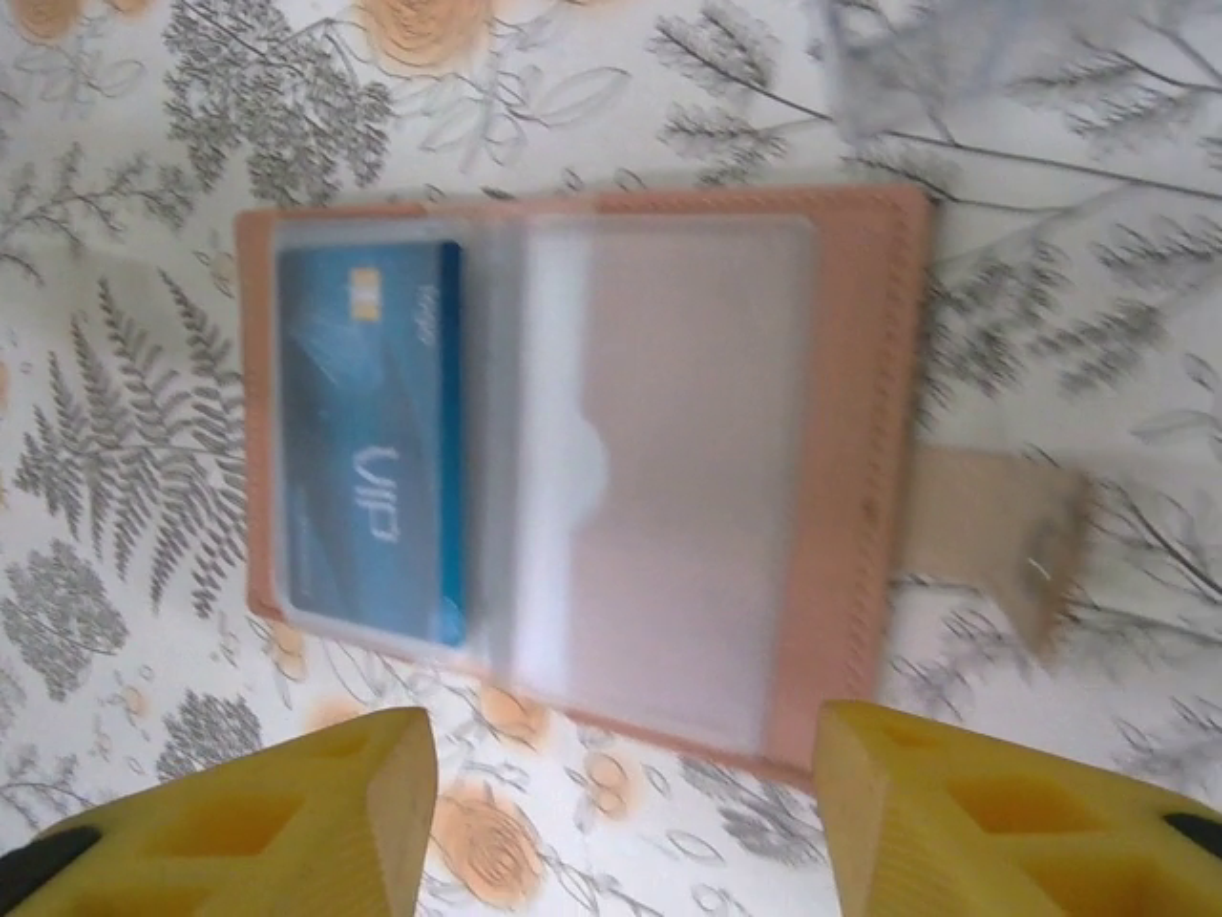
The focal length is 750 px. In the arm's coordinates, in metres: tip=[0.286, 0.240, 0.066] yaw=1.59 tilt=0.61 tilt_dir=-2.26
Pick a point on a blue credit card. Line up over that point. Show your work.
Blue credit card: at (371, 314)
Where the gripper would land: (745, 638)
Offset right in the picture ≈ -0.080 m
Offset up in the picture ≈ 0.064 m
Picture right, in the arm's axes = (cos(yaw), sin(yaw)) = (cos(1.59), sin(1.59)) = (-0.019, 1.000)
Picture up, in the arm's axes = (-sin(yaw), cos(yaw)) = (-1.000, -0.019)
Move = offset right × picture right + offset up × picture up = -0.080 × (-0.019, 1.000) + 0.064 × (-1.000, -0.019) = (-0.062, -0.081) m
Target = tip + move = (0.286, 0.240) + (-0.062, -0.081) = (0.224, 0.159) m
Distance to move = √((-0.062)² + (-0.081)²) = 0.102 m
Lined up already (within 0.02 m)? 0.102 ≥ 0.02, so no
